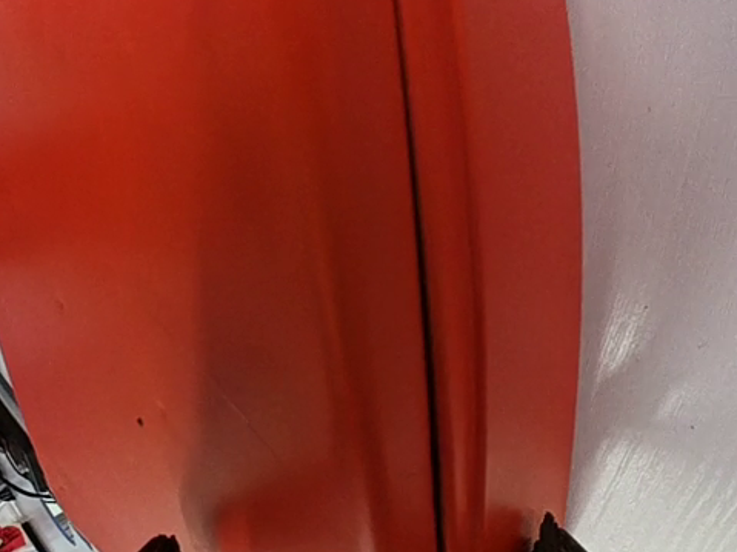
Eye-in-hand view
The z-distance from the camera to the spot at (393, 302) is 2.4 in.
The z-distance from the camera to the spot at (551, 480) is 3.7 in.
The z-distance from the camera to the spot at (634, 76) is 3.3 in.
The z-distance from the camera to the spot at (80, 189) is 3.6 in.
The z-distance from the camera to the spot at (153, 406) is 3.7 in.
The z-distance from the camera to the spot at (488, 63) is 2.5 in.
